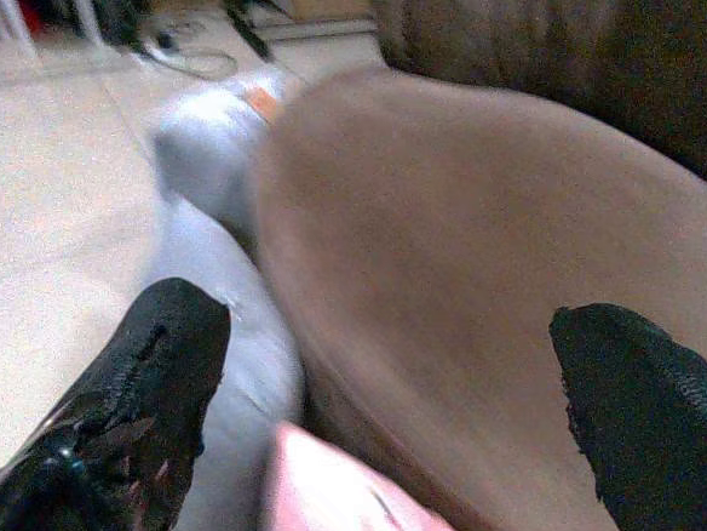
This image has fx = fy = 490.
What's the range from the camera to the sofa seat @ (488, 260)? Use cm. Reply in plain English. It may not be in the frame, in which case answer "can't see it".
From the look of it, the sofa seat @ (488, 260) is 39.4 cm from the camera.
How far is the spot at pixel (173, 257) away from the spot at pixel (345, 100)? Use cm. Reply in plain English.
The distance separating the spot at pixel (173, 257) and the spot at pixel (345, 100) is roughly 28.5 cm.
